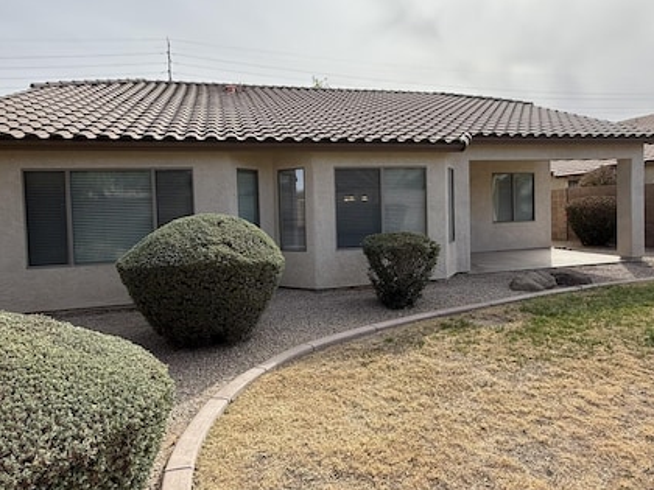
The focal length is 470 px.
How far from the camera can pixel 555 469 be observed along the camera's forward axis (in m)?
3.75

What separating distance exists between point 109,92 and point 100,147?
5.17 m

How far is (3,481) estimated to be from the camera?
1648 millimetres

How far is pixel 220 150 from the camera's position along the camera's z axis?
9723 millimetres

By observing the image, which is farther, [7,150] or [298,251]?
[298,251]

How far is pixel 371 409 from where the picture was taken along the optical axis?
4.78m

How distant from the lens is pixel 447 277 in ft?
38.2

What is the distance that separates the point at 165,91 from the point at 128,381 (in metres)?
13.8

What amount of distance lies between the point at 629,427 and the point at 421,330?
344cm

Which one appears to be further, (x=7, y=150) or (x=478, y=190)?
(x=478, y=190)

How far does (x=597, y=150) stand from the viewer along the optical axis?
13010 millimetres

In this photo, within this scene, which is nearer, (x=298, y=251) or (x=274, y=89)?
(x=298, y=251)

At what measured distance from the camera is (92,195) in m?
9.13

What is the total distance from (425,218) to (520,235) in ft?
23.6

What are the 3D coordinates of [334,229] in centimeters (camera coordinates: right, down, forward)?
(15, -36, 1042)

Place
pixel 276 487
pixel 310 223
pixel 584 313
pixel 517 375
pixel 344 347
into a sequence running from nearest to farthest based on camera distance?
1. pixel 276 487
2. pixel 517 375
3. pixel 344 347
4. pixel 584 313
5. pixel 310 223

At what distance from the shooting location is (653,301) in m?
9.08

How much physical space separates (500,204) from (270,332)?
1158 cm

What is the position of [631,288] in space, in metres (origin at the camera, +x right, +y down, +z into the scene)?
(6.52, 0.91, 10.27)

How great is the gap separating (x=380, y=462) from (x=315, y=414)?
103 cm

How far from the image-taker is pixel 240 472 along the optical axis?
3777mm

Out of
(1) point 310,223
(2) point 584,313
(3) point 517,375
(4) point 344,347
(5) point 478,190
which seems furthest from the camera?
(5) point 478,190

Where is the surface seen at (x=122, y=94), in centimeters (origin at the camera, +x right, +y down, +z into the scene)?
(-575, -425, 1302)
